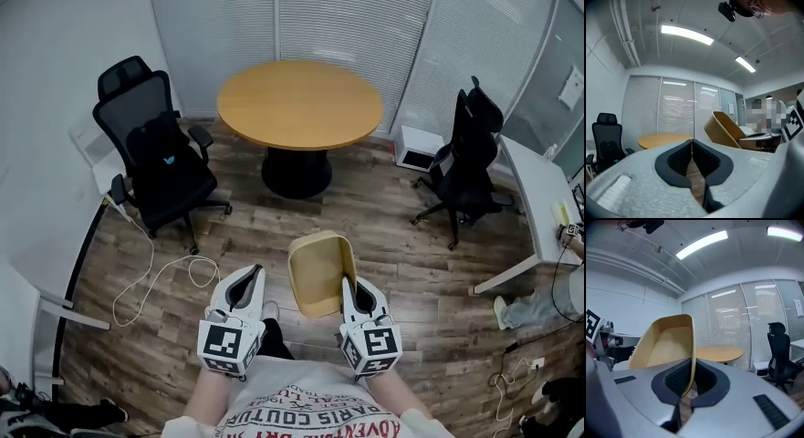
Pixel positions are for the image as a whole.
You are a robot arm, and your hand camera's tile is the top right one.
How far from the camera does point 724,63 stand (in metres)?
2.553

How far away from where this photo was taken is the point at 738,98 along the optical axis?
3525mm

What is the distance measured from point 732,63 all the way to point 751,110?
273.1 cm

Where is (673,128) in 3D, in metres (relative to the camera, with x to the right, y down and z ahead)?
(-0.601, 0.569, 1.743)

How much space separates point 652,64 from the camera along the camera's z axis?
1.682m

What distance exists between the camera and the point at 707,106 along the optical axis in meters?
2.254

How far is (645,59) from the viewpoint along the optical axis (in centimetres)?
158.5

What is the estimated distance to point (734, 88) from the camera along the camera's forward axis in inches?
121.84

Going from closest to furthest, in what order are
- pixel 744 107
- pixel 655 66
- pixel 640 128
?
pixel 640 128 → pixel 655 66 → pixel 744 107

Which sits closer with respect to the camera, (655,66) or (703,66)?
(655,66)

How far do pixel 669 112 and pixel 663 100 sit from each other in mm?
383

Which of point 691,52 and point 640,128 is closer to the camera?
point 640,128

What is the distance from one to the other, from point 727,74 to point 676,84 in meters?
2.743

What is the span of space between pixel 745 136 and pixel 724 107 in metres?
2.596

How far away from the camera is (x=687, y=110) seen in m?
1.971

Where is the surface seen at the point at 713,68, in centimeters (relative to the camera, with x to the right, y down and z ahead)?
(89.3, -191.0, 265.5)

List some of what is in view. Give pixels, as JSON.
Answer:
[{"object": "container", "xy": [728, 130]}]

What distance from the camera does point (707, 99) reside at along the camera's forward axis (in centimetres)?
228.3
